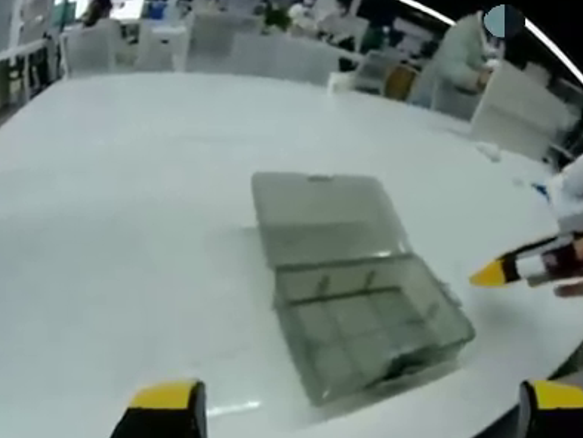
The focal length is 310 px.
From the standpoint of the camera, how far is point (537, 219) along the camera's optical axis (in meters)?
0.63

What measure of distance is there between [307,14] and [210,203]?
3.68 meters

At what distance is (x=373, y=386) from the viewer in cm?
23.1

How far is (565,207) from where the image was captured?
22.4 cm

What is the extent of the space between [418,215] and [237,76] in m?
0.90

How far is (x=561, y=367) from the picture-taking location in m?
0.27

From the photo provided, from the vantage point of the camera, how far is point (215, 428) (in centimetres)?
19.1

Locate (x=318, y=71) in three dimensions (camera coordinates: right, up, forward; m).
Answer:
(0.089, 0.621, 1.225)

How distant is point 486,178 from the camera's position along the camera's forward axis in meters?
0.76

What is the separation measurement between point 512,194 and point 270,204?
2.438 feet

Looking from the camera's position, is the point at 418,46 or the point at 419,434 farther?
the point at 418,46

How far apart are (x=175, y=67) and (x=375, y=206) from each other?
1.83 metres

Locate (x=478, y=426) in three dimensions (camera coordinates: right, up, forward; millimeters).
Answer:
(163, -191, 204)

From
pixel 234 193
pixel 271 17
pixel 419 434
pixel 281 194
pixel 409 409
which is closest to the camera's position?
pixel 419 434

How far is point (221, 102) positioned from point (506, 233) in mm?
743

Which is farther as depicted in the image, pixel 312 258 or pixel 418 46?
pixel 418 46

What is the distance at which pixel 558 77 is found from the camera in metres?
3.12

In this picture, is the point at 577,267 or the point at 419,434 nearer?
the point at 419,434

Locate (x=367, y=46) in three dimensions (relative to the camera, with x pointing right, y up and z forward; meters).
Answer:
(0.877, 2.295, 3.623)

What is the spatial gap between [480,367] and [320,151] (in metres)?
0.48

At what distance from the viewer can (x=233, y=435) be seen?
0.620ft

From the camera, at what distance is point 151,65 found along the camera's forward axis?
2.28m

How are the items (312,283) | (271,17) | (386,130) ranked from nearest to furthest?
(312,283) < (386,130) < (271,17)
